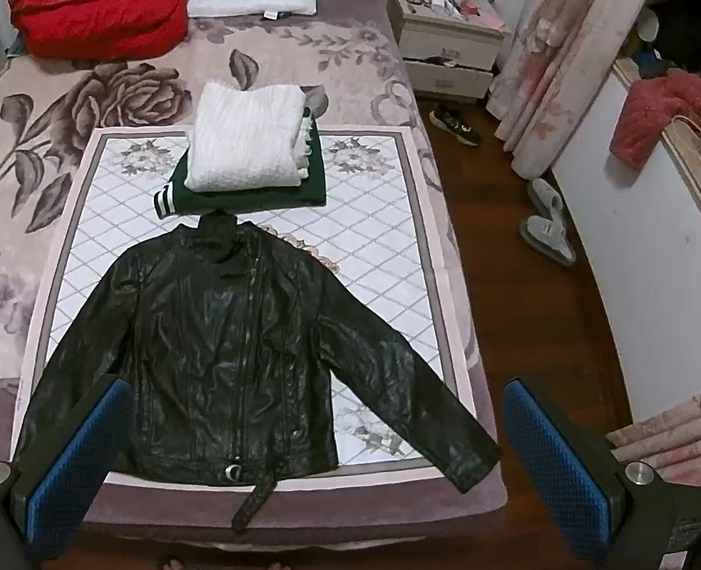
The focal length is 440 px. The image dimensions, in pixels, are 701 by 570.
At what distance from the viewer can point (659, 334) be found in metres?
1.254

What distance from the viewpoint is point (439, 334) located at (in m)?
0.926

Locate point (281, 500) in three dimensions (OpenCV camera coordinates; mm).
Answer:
(-115, 383, 711)

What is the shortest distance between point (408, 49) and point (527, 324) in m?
1.288

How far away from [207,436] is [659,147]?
5.137ft

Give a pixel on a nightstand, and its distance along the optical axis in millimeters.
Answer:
(446, 43), 1755 millimeters

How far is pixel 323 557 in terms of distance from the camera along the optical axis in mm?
1066

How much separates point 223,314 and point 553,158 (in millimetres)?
1625

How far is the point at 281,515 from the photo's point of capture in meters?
0.698

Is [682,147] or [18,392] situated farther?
[682,147]

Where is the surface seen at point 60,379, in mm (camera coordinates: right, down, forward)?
(-553, 195, 710)

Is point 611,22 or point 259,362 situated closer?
point 259,362

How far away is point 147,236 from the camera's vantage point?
92.4cm

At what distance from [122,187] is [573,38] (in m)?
1.638

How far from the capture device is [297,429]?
2.552 feet

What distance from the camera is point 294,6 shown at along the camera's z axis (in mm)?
1442

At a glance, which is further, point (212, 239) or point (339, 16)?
point (339, 16)

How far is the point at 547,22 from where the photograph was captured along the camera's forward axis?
52.95 inches
